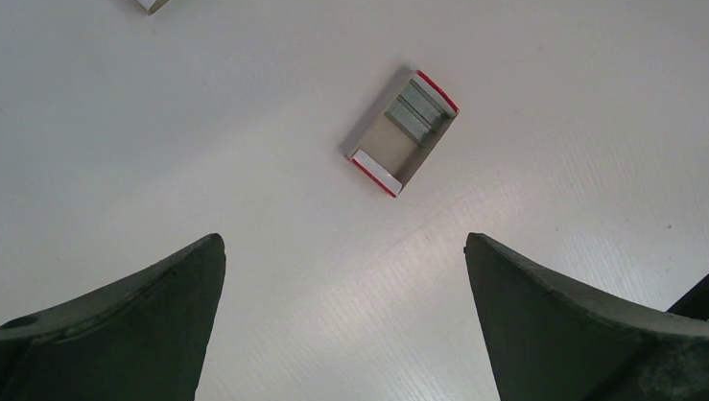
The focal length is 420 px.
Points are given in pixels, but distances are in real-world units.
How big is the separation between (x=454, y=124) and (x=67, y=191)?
221 mm

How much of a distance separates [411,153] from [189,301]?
17.2 cm

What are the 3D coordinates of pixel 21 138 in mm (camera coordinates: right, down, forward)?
(-159, -30, 194)

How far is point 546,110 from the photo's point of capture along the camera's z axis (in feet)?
0.94

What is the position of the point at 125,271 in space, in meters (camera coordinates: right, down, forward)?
(-0.122, 0.037, 0.217)

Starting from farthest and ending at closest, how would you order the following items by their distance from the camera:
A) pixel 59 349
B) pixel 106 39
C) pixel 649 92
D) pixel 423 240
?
pixel 649 92, pixel 423 240, pixel 106 39, pixel 59 349

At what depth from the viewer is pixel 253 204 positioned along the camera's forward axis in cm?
23.4

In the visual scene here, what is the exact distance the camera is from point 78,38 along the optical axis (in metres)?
0.20

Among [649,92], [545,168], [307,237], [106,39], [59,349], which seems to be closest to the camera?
[59,349]

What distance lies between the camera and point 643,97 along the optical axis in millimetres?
314

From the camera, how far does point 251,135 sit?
22.8 centimetres

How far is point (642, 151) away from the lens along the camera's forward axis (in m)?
0.32

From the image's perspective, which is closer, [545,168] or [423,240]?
[423,240]

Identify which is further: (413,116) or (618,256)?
(618,256)

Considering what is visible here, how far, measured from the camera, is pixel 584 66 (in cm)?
29.2

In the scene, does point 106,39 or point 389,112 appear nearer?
point 106,39

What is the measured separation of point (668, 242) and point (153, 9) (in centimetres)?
41.2

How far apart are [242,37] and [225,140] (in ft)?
0.18

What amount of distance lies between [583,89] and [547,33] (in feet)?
0.17

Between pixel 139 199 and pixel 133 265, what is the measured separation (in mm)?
36

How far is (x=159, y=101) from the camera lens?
21.1 centimetres

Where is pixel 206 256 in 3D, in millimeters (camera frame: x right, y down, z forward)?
(-46, 18, 130)

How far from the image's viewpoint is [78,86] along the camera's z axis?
198 millimetres
